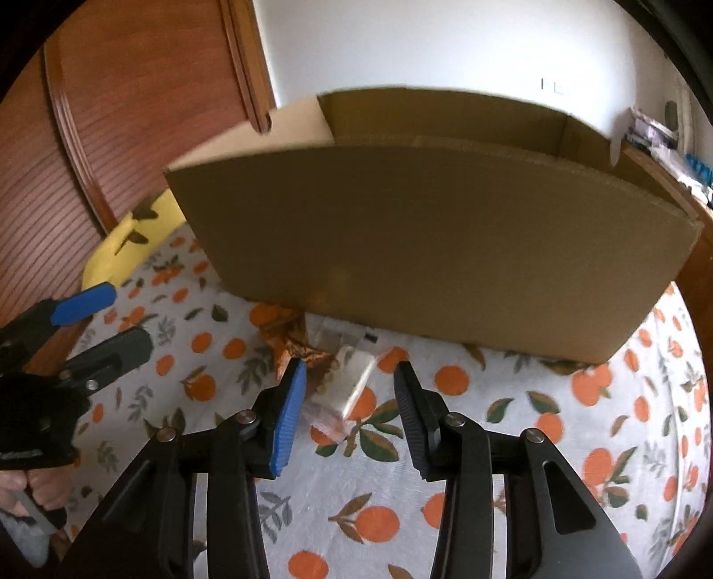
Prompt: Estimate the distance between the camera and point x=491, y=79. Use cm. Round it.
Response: 111 cm

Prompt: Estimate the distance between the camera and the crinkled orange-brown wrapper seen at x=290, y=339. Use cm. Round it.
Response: 18 cm

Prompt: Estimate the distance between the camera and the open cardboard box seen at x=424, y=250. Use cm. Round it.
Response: 11 cm

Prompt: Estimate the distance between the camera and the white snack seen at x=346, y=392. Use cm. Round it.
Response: 14 cm

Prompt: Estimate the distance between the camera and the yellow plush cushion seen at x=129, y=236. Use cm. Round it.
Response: 46 cm

